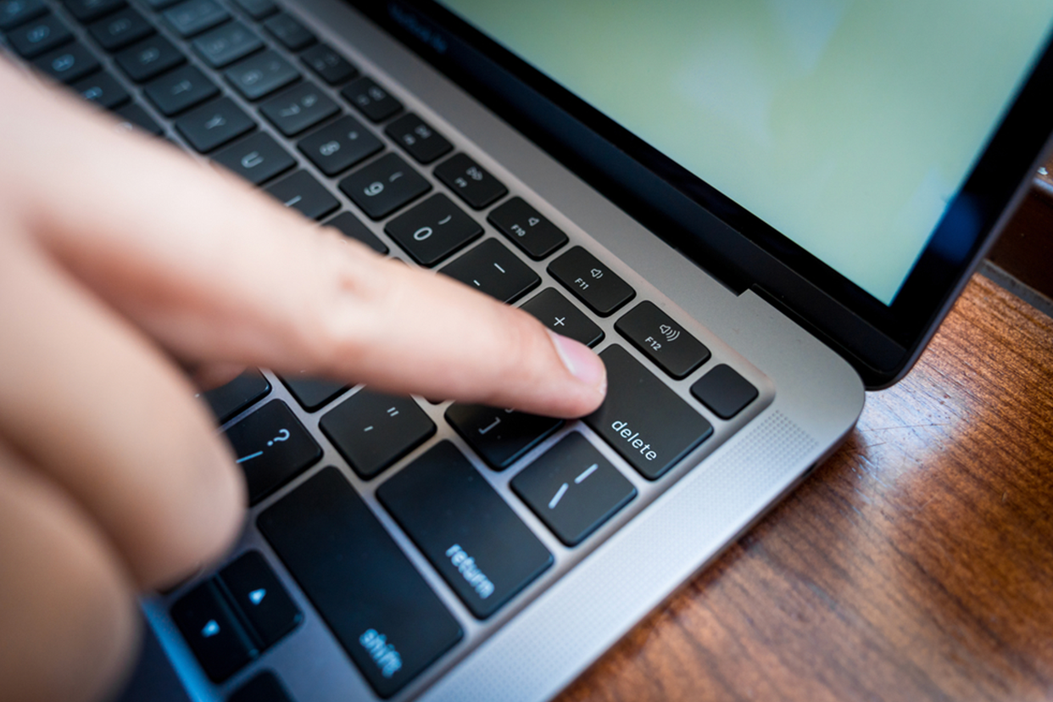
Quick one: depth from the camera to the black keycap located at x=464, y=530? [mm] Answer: approximately 132mm
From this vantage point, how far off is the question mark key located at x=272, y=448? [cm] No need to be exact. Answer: approximately 14cm
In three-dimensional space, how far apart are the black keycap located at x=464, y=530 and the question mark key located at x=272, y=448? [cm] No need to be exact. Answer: approximately 4cm
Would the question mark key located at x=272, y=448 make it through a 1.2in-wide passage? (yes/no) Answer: yes
